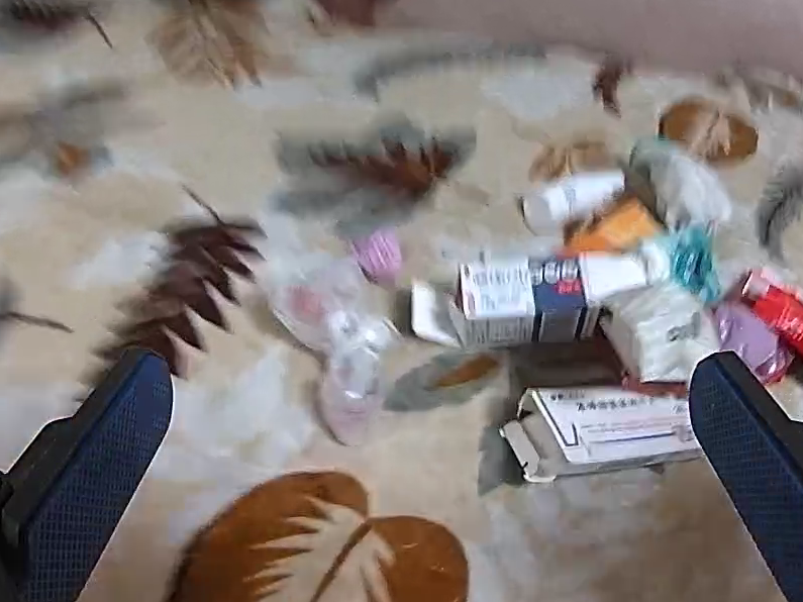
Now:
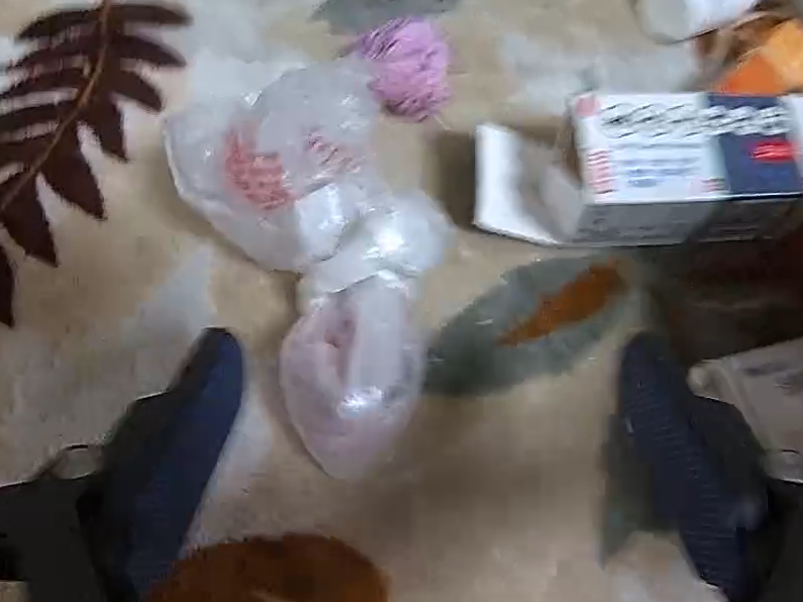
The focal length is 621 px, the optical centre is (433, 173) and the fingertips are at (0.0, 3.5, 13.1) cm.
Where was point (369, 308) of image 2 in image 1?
[357, 361]
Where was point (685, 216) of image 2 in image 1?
[523, 325]
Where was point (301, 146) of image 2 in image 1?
[328, 292]
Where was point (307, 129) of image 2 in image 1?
[330, 286]
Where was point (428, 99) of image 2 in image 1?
[390, 274]
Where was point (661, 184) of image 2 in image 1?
[501, 307]
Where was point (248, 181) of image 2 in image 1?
[307, 308]
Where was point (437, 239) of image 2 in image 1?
[392, 338]
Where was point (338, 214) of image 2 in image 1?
[345, 322]
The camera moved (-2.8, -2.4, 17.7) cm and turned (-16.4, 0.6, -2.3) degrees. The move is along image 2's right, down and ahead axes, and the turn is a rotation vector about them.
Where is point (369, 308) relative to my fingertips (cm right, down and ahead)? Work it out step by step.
Match in image 1: (357, 361)
Lens distortion: too large to triangulate
Depth ≈ 13.4 cm
Right of the camera = (x - centre x) · depth / focal length = (369 - 433) · 13.4 / 621 = -1.4 cm
Down from the camera = (y - centre y) · depth / focal length = (308 - 173) · 13.4 / 621 = 2.9 cm
From the fingertips = (right, down, depth) - fingertips = (-1.4, 2.9, 13.4) - (0.0, 3.5, 13.1) = (-1.4, -0.6, 0.3) cm
Would closing now pinch that exact spot? yes
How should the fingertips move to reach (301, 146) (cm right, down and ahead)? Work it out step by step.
Match in image 1: (328, 292)
Lens distortion: too large to triangulate
Depth ≈ 13.3 cm
Right of the camera = (x - centre x) · depth / focal length = (301 - 433) · 13.3 / 621 = -2.8 cm
Down from the camera = (y - centre y) · depth / focal length = (146 - 173) · 13.3 / 621 = -0.6 cm
From the fingertips = (right, down, depth) - fingertips = (-2.8, -0.6, 13.3) - (0.0, 3.5, 13.1) = (-2.8, -4.1, 0.2) cm
Would closing now pinch that exact spot? no
